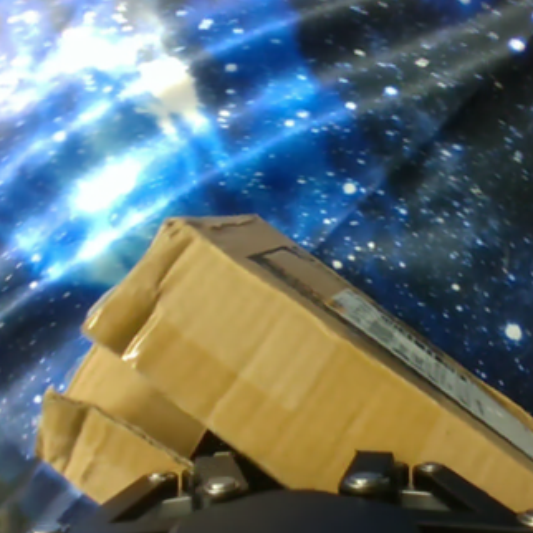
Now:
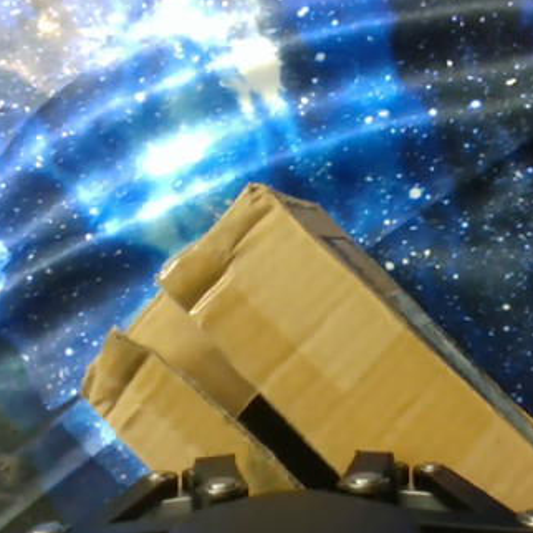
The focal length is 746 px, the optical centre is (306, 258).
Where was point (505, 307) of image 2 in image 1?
[454, 287]
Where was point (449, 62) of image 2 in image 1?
[358, 52]
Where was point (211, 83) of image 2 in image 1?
[127, 111]
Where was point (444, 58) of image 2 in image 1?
[353, 49]
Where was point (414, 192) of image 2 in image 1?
[348, 188]
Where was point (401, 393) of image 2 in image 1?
[346, 402]
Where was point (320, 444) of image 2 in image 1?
[273, 467]
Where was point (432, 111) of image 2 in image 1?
[350, 105]
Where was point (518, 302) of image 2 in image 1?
[466, 280]
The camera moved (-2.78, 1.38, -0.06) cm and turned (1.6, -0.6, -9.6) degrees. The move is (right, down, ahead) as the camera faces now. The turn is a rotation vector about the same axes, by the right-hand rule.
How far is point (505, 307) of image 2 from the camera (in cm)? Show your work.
Same point in image 1: (454, 287)
Lens distortion: small
With the camera's turn undone = (454, 287) rotated by (-1.6, 0.6, 9.6) degrees = (454, 333)
Disparity in x = 454 - 505 = -51 px
Pixels from centre = 454 - 306 = 148 px
Depth = (focal length · move right - pixels from centre · move ahead) / disparity = (746 · (-2.78) - 148 · (-0.06)) / (-51) = (-2073.88 - (-8.88)) / (-51) = -2065 / (-51) = 40.5 cm
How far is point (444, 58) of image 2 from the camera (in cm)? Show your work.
Same point in image 1: (353, 49)
Lens distortion: small
With the camera's turn undone = (353, 49) rotated by (-1.6, 0.6, 9.6) degrees = (393, 82)
Disparity in x = 393 - 444 = -51 px
Pixels from centre = 393 - 306 = 87 px
Depth = (focal length · move right - pixels from centre · move ahead) / disparity = (746 · (-2.78) - 87 · (-0.06)) / (-51) = (-2073.88 - (-5.22)) / (-51) = -2068.66 / (-51) = 40.6 cm
